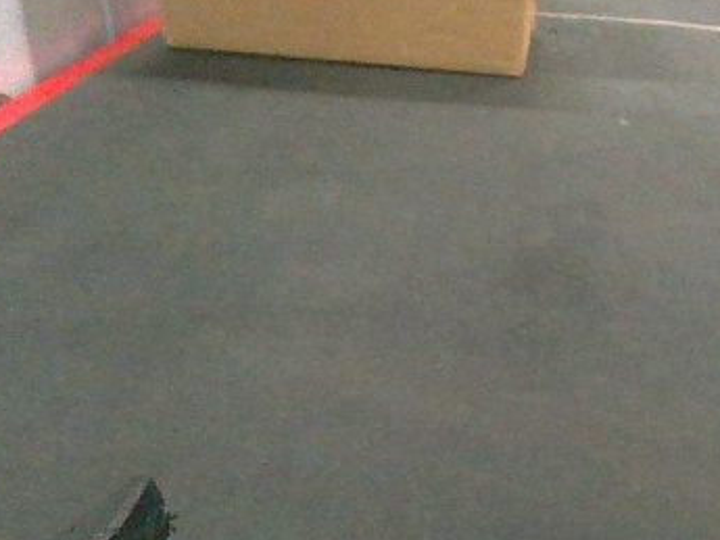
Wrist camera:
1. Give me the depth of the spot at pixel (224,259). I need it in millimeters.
Its depth is about 648 millimeters.
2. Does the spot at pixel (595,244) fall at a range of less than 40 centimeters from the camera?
no
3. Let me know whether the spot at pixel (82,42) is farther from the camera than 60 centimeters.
yes
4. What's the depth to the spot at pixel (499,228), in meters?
The camera is 0.688 meters from the spot at pixel (499,228).
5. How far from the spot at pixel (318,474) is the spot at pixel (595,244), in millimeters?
Roughly 332 millimeters.
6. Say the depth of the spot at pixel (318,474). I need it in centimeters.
I'd estimate 43.5 centimeters.
